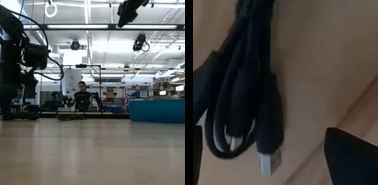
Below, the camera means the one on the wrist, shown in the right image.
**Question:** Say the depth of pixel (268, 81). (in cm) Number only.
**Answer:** 11.6

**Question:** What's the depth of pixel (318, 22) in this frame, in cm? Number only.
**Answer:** 11.3

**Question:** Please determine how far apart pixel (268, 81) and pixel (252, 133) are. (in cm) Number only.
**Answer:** 2.6

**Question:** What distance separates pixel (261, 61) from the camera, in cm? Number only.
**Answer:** 11.3

